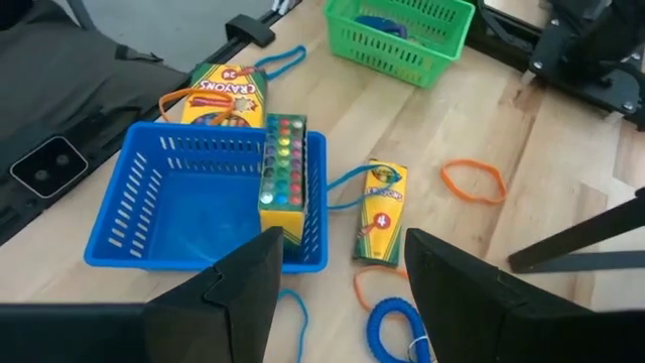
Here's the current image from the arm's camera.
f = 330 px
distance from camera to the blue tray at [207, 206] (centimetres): 28.6
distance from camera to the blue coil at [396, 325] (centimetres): 25.3
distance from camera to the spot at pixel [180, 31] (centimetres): 158.7
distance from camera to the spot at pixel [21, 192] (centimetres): 26.9
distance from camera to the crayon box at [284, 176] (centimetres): 19.3
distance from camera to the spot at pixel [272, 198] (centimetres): 18.6
